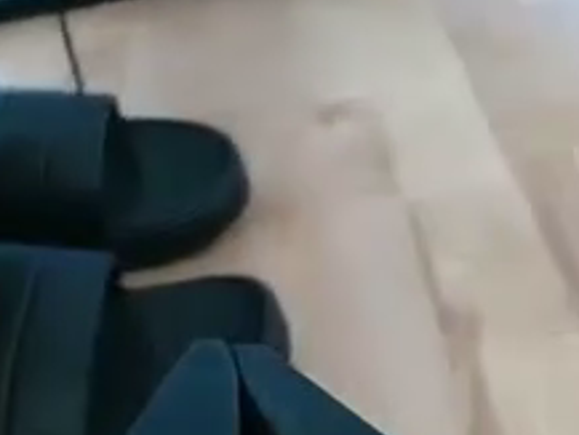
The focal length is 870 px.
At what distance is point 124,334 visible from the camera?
298 mm

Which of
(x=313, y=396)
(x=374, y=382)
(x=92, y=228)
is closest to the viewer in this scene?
(x=313, y=396)

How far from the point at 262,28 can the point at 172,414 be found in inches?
20.45

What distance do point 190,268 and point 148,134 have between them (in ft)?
0.295

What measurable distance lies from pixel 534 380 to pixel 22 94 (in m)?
0.260

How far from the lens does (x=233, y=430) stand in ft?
0.260

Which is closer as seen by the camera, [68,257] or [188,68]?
[68,257]

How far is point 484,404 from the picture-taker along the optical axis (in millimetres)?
298

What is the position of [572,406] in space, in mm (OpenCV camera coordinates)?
(89, 61, 294)

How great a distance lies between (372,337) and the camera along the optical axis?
0.330 meters

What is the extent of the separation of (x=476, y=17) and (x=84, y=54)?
0.258 metres

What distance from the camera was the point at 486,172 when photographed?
410 mm

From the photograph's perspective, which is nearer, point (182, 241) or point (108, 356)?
point (108, 356)

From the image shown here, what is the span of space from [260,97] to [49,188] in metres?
0.175

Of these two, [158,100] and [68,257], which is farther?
[158,100]

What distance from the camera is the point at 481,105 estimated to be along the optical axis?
0.461 m

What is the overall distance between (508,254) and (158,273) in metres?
0.143

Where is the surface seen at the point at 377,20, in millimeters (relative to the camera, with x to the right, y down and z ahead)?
(53, -125, 565)

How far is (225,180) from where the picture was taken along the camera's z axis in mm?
389

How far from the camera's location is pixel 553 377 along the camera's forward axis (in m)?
0.304

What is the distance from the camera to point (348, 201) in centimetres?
40.3

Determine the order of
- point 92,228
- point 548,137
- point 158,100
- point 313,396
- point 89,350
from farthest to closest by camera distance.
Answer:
point 158,100
point 548,137
point 92,228
point 89,350
point 313,396

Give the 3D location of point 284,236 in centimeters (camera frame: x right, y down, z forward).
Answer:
(-0.4, 0.8, 38.7)
